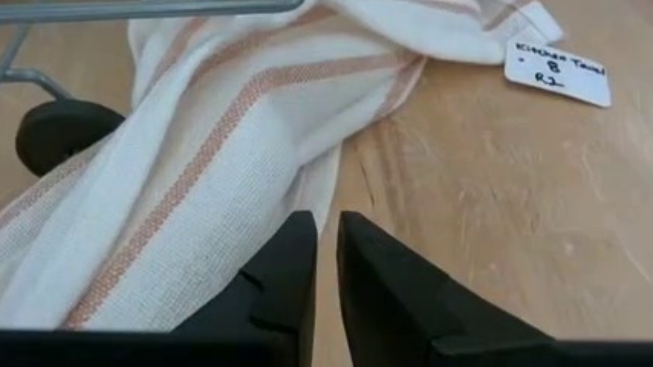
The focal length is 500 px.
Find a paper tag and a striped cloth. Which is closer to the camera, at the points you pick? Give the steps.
Paper tag: pixel (545, 68), depth: about 24.4 cm
Striped cloth: pixel (127, 237), depth: about 14.4 cm
Comparison: 14.4 < 24.4
Closer to the camera: striped cloth
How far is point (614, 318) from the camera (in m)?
0.166
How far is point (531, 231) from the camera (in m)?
0.188
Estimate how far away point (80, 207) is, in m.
0.145
